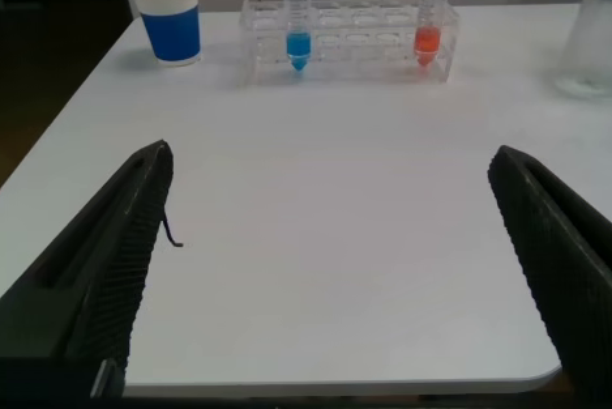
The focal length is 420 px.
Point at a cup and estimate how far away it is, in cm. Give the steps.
Location: (178, 32)
Edges: (143, 22), (197, 20)
Span in the image = √((197 - 143)² + (22 - 20)²) = 54 px
Real span ≈ 6.3 cm
Depth = focal length · real span / span in the image = 420 · 6.3 / 54 = 49.0 cm
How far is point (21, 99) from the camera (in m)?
1.978
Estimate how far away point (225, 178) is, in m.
0.373
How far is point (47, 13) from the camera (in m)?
2.790
